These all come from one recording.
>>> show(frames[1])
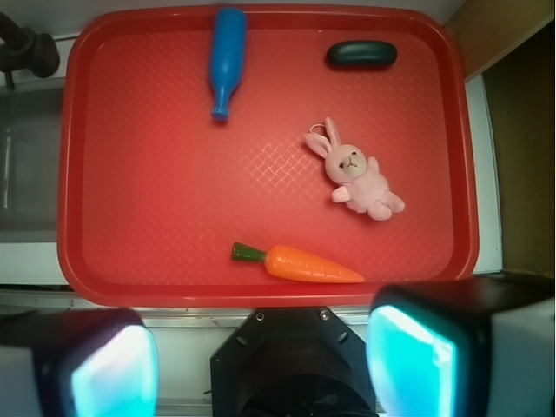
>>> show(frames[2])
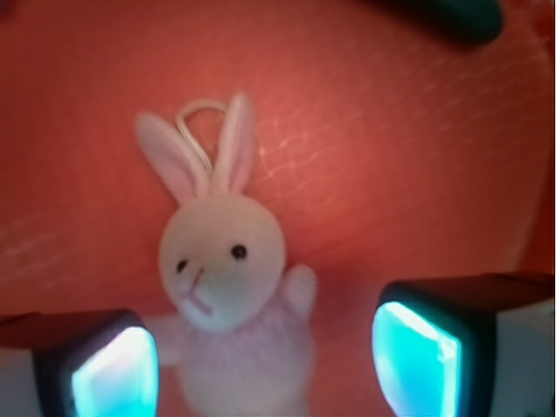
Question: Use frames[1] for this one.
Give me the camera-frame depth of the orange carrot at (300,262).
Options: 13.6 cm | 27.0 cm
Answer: 27.0 cm

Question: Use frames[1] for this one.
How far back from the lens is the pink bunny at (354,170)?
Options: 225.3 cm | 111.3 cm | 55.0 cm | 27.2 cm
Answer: 27.2 cm

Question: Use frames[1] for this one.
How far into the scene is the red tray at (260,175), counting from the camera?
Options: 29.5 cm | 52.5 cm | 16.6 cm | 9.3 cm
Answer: 29.5 cm

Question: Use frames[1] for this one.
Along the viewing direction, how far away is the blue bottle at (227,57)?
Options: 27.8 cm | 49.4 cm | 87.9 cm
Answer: 27.8 cm

